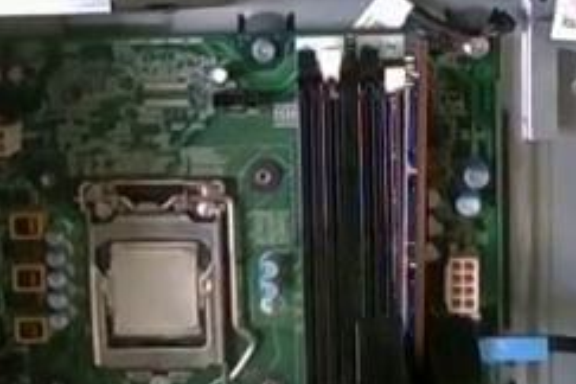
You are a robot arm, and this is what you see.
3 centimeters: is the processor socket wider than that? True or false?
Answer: true
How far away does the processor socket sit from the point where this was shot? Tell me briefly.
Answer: The processor socket lies at roughly 32.2 centimeters from the camera.
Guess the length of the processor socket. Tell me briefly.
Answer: The estimate for the length of the processor socket is 6.7 centimeters.
